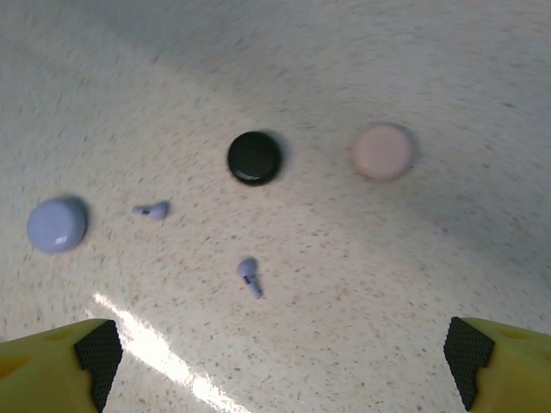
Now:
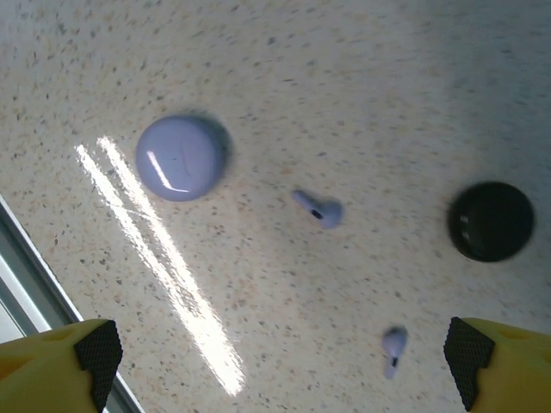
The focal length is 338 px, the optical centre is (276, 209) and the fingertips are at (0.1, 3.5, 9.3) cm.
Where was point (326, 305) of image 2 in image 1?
[191, 270]
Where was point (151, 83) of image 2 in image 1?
[30, 196]
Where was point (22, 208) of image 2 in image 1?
out of view
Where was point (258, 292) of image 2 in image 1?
[143, 285]
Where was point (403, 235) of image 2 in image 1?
[215, 197]
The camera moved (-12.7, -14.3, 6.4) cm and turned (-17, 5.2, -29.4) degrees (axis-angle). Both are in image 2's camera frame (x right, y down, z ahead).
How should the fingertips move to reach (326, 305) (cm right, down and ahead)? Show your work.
Match in image 1: (191, 270)
Lens distortion: small
Corrected for the turn = (191, 270) rotated by (17, -5.2, 29.4) degrees = (163, 114)
Disparity in y = 114 − 305 = -191 px
Pixels from centre = 114 − 209 = -95 px
Depth = (focal length × move down − pixels from centre × move ahead) ÷ disparity = (338 × (-14.3) − (-95) × 6.4) ÷ (-191) = (-4833.4 − (-608)) ÷ (-191) = -4225.4 ÷ (-191) = 22.1 cm
Right of the camera = (x − centre x) × depth ÷ focal length = (326 − 276) × 22.1 ÷ 338 = 3.3 cm
Down from the camera = (y − centre y) × depth ÷ focal length = (305 − 209) × 22.1 ÷ 338 = 6.3 cm
From the fingertips = (right, down, depth) − fingertips = (3.3, 6.3, 22.1) − (0.1, 3.5, 9.3) = (3.2, 2.8, 12.8) cm
Between the fingers? no
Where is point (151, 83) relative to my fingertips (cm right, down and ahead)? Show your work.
Match in image 1: (30, 196)
Lens distortion: small
Corrected for the turn = (30, 196) rotated by (17, -5.2, 29.4) degrees = (21, -67)
Disparity in y = -67 − 83 = -150 px
Pixels from centre = -67 − 209 = -276 px
Depth = (focal length × move down − pixels from centre × move ahead) ÷ disparity = (338 × (-14.3) − (-276) × 6.4) ÷ (-150) = (-4833.4 − (-1766.4)) ÷ (-150) = -3067 ÷ (-150) = 20.4 cm
Right of the camera ≈ -7.7 cm
Down from the camera ≈ -7.7 cm
From the fingertips = (right, down, depth) − fingertips = (-7.7, -7.7, 20.4) − (0.1, 3.5, 9.3) = (-7.8, -11.2, 11.1) cm
Between the fingers? no
